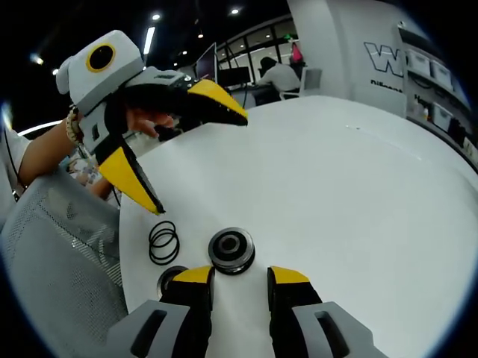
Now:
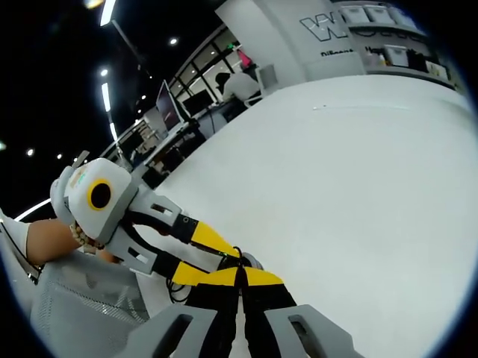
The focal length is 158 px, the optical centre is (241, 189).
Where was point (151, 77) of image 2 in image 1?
[201, 36]
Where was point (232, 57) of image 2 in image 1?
[285, 48]
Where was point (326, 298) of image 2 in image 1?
hidden
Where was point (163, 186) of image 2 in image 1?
[173, 142]
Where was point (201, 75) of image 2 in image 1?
[248, 52]
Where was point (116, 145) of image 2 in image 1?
hidden
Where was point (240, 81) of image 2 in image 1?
[283, 73]
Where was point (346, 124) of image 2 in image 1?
[373, 154]
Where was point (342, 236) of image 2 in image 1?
[340, 251]
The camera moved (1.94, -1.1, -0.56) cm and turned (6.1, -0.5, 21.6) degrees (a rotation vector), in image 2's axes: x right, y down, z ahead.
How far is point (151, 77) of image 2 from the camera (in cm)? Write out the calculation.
Same point in image 1: (201, 36)
Lens distortion: too large to triangulate
Estimated depth ≈ 267.7 cm
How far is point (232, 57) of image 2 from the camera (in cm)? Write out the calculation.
Same point in image 1: (285, 48)
Lens distortion: too large to triangulate
Estimated depth ≈ 244.0 cm
